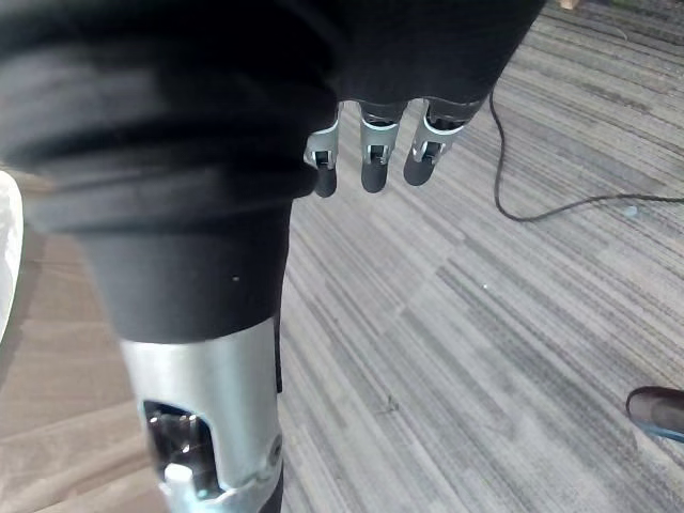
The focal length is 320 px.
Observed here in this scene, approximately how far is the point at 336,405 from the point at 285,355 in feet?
0.722

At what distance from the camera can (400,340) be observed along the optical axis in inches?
28.60

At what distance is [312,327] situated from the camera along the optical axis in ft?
2.956

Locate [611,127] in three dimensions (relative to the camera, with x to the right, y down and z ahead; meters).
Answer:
(0.458, -0.233, 0.525)

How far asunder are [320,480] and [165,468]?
0.923m

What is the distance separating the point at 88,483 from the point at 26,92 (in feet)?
2.959

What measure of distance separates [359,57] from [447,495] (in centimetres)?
76.6

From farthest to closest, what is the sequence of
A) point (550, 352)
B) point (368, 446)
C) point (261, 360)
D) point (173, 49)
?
point (368, 446) > point (550, 352) > point (261, 360) > point (173, 49)

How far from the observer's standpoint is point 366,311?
2.607 feet

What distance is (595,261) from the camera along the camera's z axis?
518 mm

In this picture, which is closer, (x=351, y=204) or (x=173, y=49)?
(x=173, y=49)

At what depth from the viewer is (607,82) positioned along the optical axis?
53.4 centimetres

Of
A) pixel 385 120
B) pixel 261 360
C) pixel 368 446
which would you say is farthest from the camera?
pixel 368 446

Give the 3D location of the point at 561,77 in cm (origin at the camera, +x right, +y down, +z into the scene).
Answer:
(41.3, -34.8, 57.9)

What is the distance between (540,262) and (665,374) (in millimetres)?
229

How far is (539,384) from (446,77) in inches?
24.23

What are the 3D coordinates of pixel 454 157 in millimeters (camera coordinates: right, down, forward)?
(260, -240, 694)

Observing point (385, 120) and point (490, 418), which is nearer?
point (385, 120)

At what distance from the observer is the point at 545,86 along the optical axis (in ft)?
1.953

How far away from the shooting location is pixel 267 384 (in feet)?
0.206

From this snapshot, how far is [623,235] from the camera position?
50.0cm

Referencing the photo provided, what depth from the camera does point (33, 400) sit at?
28.02 inches

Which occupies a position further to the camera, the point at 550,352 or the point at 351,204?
the point at 351,204
